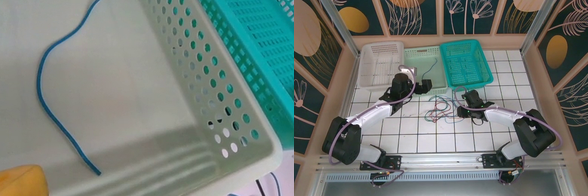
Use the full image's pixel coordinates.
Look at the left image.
Q: Would a 14 in advance of the TCP along its approach vector fall short of the pale green basket at (197, 78)? True or false?
A: false
